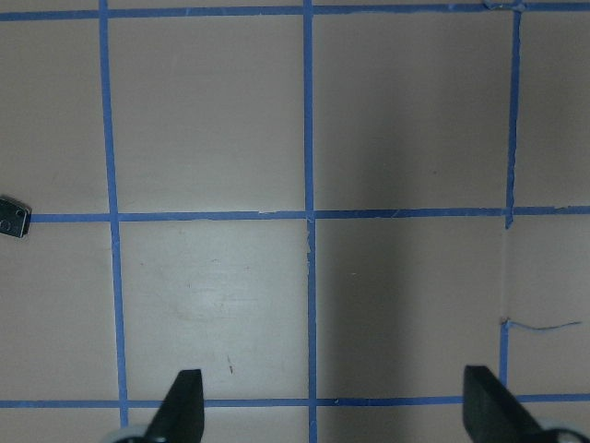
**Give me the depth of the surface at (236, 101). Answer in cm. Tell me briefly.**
The surface at (236, 101) lies at roughly 51 centimetres from the camera.

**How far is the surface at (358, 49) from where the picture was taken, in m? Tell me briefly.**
Seen from the camera, the surface at (358, 49) lies at a depth of 0.50 metres.

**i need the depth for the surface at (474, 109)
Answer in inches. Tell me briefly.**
The surface at (474, 109) lies at roughly 20 inches from the camera.

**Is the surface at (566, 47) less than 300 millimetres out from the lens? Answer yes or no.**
no

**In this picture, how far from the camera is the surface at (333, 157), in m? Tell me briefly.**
From the lens, the surface at (333, 157) is about 0.52 metres away.

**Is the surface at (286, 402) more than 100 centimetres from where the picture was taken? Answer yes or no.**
no

